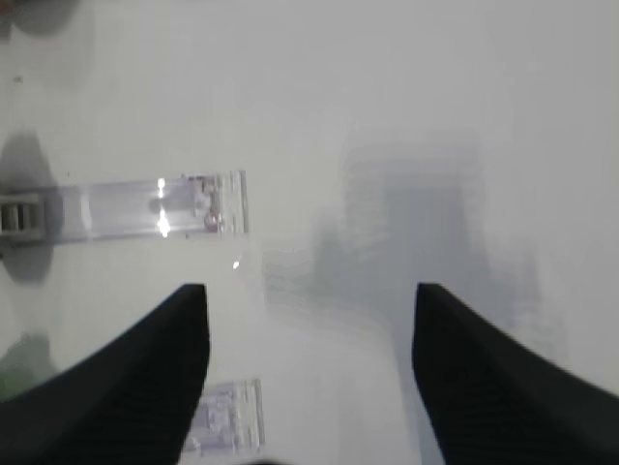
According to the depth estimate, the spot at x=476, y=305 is 296 millimetres from the camera.
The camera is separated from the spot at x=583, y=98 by 305 millimetres.
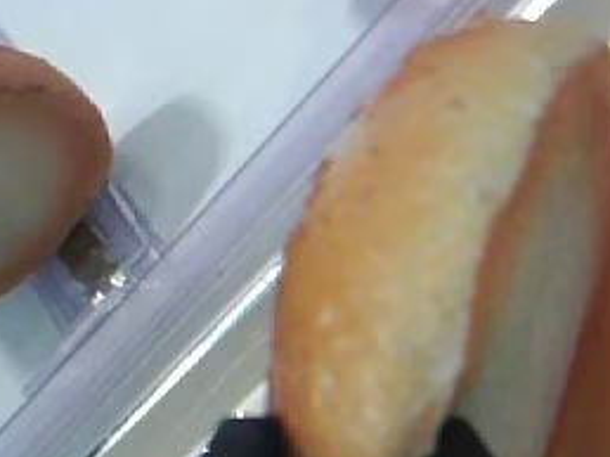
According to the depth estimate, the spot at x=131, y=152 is 310 millimetres from the camera.
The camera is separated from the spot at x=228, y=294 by 272 millimetres.
